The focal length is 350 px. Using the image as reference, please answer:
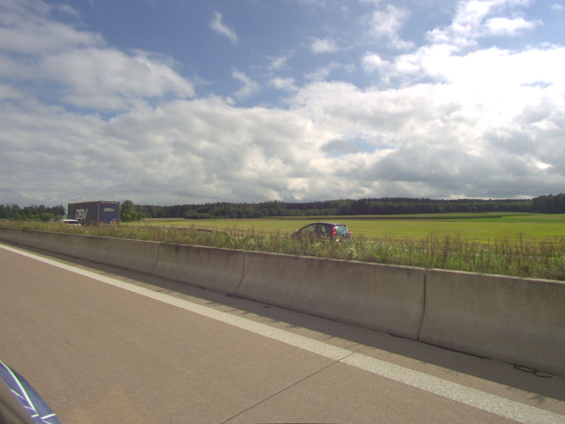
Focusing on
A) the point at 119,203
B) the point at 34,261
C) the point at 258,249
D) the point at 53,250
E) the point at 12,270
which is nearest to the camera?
the point at 258,249

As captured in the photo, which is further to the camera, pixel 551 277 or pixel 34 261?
pixel 34 261

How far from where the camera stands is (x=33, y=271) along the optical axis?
10.3 meters

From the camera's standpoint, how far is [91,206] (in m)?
48.1

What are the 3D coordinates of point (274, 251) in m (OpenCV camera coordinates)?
(-0.13, 0.70, 6.48)

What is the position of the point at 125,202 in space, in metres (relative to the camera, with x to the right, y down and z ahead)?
(-20.18, -1.16, 46.55)

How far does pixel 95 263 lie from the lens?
38.5 ft

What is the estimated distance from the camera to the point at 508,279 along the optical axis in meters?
3.54

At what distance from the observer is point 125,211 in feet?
151

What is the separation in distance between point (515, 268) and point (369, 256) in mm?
1859

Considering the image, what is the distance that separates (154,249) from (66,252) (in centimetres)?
743

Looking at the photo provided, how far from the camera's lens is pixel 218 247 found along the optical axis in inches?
308

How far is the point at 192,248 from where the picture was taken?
26.0 ft

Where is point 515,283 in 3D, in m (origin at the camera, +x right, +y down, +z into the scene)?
(2.37, 0.71, 3.48)

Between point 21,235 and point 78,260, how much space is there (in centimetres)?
1180

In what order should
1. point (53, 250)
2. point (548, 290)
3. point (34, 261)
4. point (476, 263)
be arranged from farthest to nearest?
point (53, 250), point (34, 261), point (476, 263), point (548, 290)

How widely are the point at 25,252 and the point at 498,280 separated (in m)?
19.3

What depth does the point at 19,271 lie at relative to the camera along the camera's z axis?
415 inches

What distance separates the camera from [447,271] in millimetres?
4020

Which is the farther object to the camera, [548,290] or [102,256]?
[102,256]

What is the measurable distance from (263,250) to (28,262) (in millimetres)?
10250

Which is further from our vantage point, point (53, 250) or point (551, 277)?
point (53, 250)

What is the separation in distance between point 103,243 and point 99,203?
38.5 m
